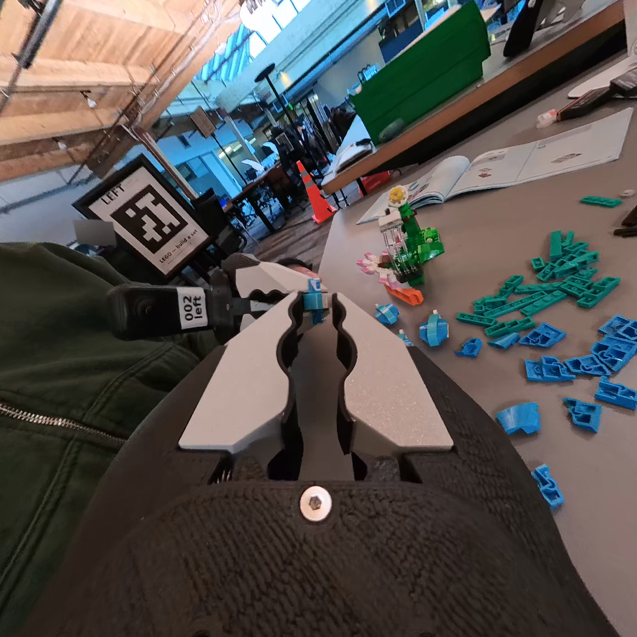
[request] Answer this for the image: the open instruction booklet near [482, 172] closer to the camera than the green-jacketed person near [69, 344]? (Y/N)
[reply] N
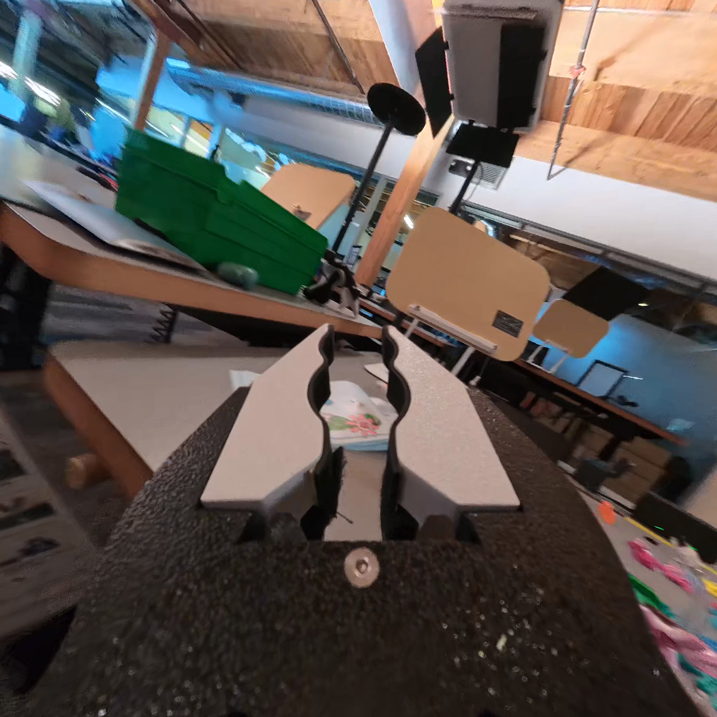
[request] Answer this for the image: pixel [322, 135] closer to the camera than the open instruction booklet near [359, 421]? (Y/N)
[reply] N
